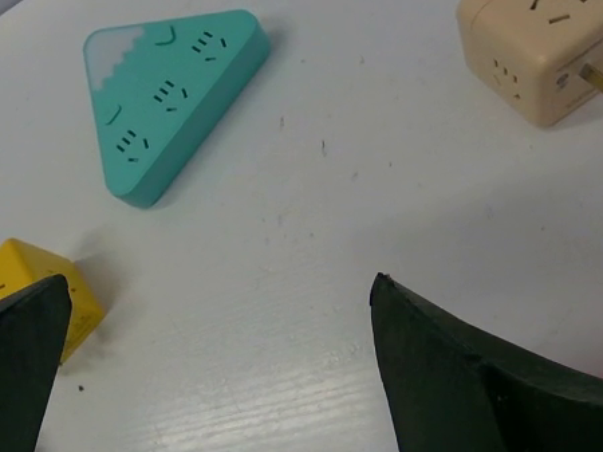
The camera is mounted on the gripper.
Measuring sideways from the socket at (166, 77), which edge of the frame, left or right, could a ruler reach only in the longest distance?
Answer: right
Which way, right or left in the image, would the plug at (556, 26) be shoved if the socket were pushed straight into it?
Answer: right
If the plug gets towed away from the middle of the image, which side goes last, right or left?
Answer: left
